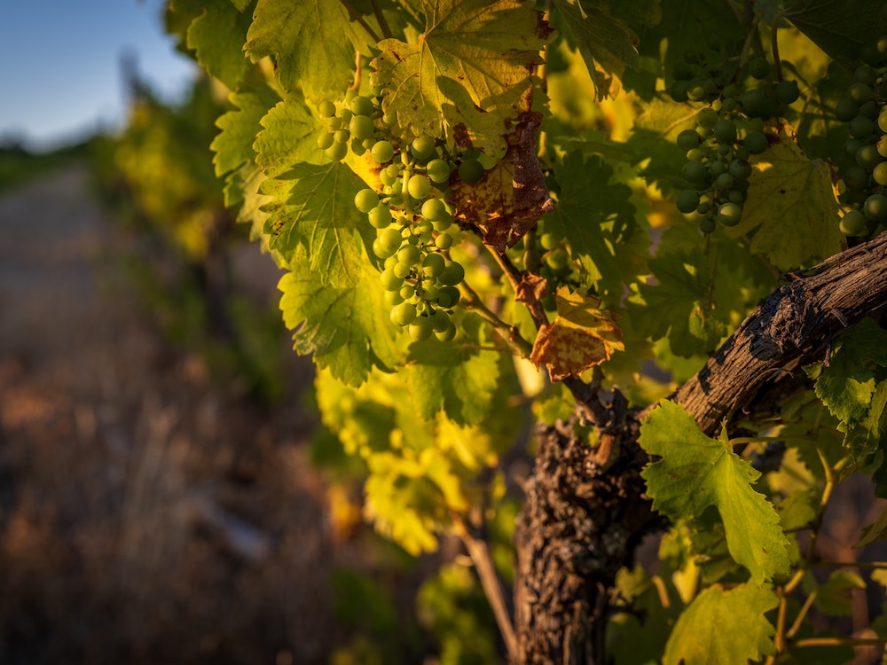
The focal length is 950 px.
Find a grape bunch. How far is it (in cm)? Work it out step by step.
Position in the image: (404, 212)
Opposite edges: (365, 97), (447, 340)
Size in the image = √((447 − 365)² + (340 − 97)²) = 256 px
Real size ≈ 13.4 cm
Distance = focal length × real size / size in the image = 950 × 13.4 / 256 = 49.7 cm
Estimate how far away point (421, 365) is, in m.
0.616
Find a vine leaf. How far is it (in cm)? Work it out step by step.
Position in the image: (711, 486)
Opposite edges: (647, 418), (788, 571)
Size in the image = √((788 − 647)² + (571 − 418)²) = 208 px
Real size ≈ 12.0 cm
Distance = focal length × real size / size in the image = 950 × 12.0 / 208 = 54.8 cm
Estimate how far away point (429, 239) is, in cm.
49.9
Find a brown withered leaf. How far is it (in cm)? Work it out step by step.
Position in the image: (508, 191)
Opposite edges: (485, 242), (540, 114)
Size in the image = √((540 − 485)² + (242 − 114)²) = 139 px
Real size ≈ 7.2 cm
Distance = focal length × real size / size in the image = 950 × 7.2 / 139 = 49.2 cm
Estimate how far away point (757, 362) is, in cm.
53.0
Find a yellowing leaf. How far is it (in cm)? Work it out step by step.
Position in the image: (791, 207)
Opposite edges: (781, 129), (800, 265)
Size in the image = √((800 − 781)² + (265 − 129)²) = 137 px
Real size ≈ 7.9 cm
Distance = focal length × real size / size in the image = 950 × 7.9 / 137 = 54.8 cm
